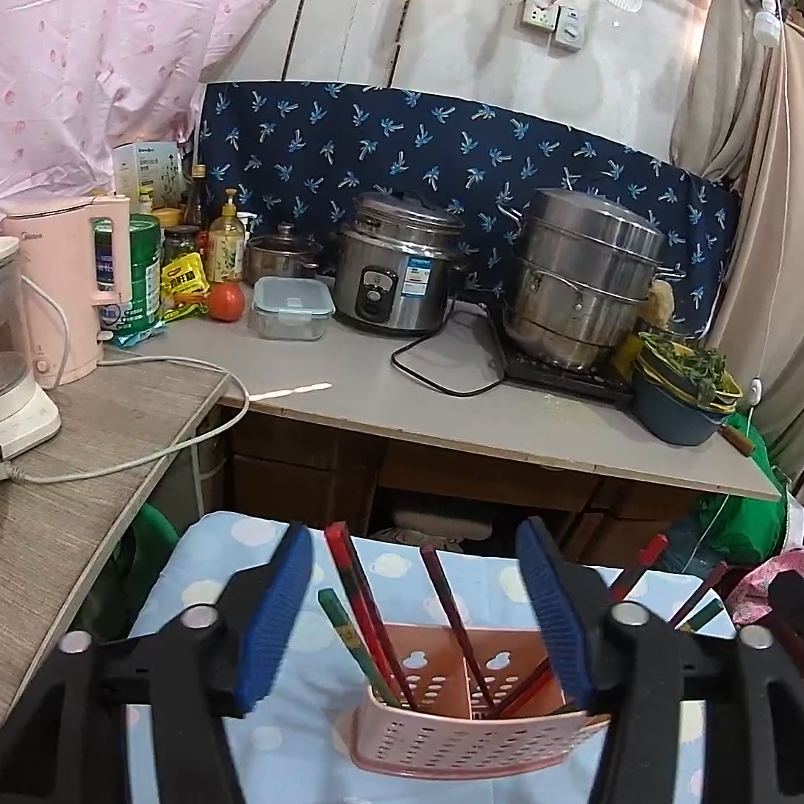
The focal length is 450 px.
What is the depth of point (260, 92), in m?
0.863
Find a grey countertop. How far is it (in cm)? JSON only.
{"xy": [339, 403], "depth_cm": 65.1}
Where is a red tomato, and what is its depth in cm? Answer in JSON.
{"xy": [226, 301], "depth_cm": 78.9}
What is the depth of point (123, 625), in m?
0.517
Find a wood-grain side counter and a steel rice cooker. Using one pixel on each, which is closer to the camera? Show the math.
Wood-grain side counter: at (45, 520), depth ≈ 31.1 cm
Steel rice cooker: at (397, 263), depth ≈ 80.5 cm
Comparison: 31.1 < 80.5
Closer to the camera: wood-grain side counter
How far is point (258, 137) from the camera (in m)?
0.931
